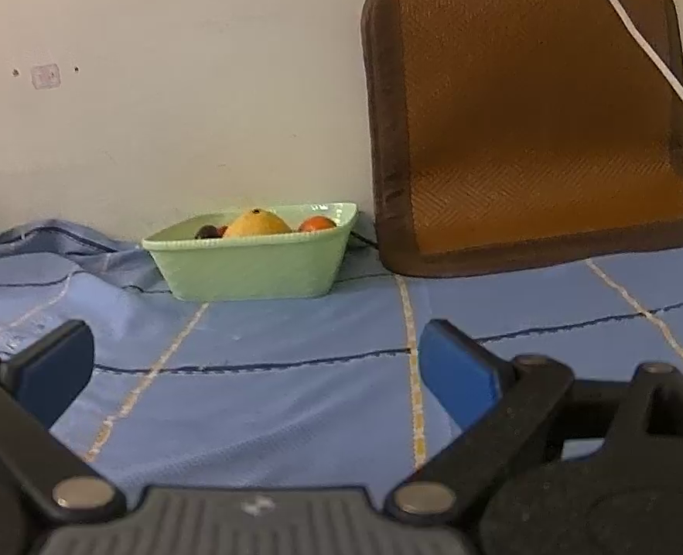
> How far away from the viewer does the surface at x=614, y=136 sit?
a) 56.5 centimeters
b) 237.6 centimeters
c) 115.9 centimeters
a
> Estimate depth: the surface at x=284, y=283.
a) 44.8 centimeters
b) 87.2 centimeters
a
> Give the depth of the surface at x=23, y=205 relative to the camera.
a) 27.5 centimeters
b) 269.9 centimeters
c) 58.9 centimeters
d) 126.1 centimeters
c
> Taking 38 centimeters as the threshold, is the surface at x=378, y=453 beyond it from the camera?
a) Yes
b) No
b
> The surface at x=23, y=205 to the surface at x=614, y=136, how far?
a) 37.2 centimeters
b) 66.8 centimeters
b
